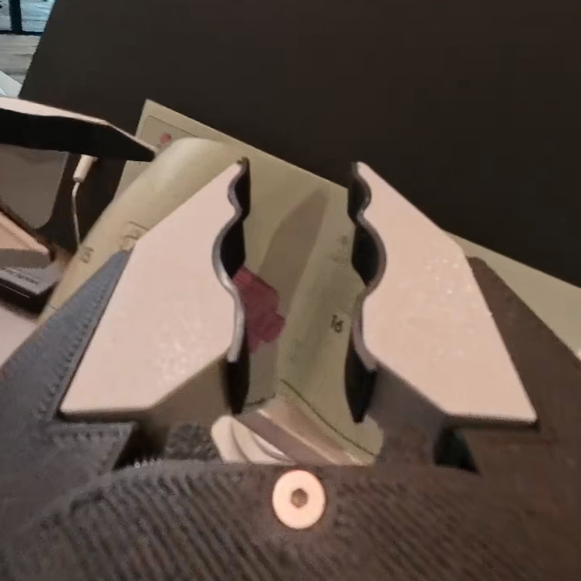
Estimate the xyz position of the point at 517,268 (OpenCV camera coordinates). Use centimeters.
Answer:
(9.1, -1.0, 17.1)

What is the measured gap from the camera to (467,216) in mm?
175

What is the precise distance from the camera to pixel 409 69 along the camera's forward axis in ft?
0.567

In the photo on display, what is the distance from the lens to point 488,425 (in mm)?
67

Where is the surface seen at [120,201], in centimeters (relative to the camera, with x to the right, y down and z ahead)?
(-9.5, -5.2, 23.7)

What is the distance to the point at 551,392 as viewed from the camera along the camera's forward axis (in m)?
0.070

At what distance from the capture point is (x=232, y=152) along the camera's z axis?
20.4cm

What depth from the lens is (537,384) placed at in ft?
0.231

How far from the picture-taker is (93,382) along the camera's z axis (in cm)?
7.2

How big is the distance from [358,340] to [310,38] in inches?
6.68

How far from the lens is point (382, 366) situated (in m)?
0.073

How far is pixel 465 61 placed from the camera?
164 mm

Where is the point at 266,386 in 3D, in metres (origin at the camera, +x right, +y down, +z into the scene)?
(-0.011, 0.042, 0.215)
